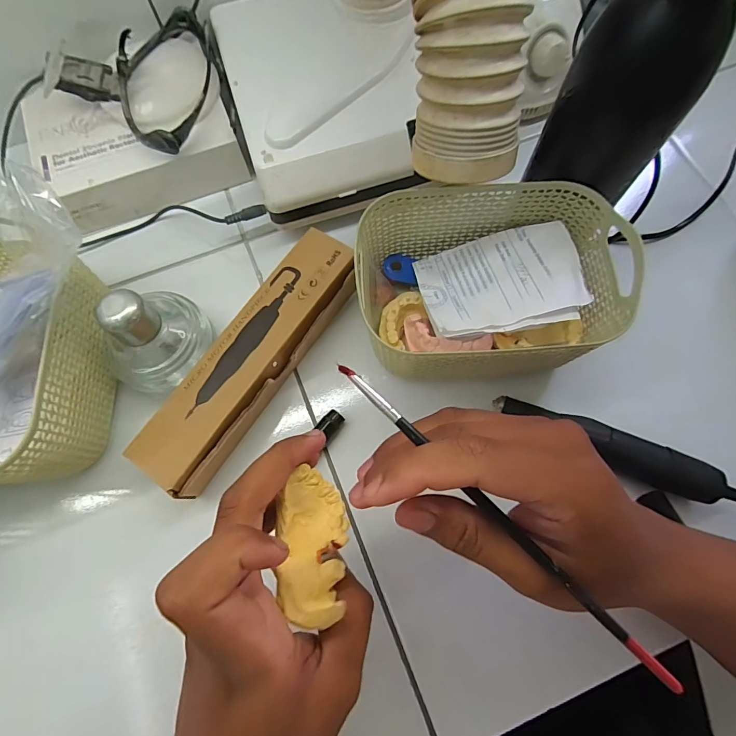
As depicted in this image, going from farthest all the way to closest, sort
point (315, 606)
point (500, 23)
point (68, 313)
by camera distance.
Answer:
point (68, 313) → point (500, 23) → point (315, 606)

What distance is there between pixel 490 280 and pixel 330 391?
0.475 ft

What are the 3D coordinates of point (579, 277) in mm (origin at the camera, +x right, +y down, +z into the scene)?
(143, -61, 278)

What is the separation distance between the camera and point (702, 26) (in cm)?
20.1

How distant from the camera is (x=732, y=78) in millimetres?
469

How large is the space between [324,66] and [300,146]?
8.1 cm

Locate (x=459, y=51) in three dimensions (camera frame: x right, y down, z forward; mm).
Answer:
(45, -154, 200)

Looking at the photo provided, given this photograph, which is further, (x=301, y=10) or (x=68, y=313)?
(x=301, y=10)

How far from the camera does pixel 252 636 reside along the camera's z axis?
0.458 ft

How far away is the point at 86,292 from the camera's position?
0.29 m

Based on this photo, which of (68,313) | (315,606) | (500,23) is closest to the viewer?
(315,606)

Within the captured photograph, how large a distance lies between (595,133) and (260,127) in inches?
9.34

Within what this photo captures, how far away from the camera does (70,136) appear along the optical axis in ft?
1.15

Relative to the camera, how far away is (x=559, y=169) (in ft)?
0.93

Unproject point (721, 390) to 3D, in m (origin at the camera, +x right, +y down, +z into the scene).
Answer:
(0.353, 0.023, 0.411)

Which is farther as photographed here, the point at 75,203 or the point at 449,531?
the point at 75,203

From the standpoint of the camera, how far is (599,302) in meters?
0.28

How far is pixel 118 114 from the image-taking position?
0.35 metres

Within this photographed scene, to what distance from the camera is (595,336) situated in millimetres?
287

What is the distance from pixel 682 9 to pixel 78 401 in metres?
0.40

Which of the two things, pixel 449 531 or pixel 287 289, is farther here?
pixel 287 289

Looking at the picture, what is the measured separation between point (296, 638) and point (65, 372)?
221 mm

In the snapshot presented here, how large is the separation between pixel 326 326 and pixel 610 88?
0.23 metres
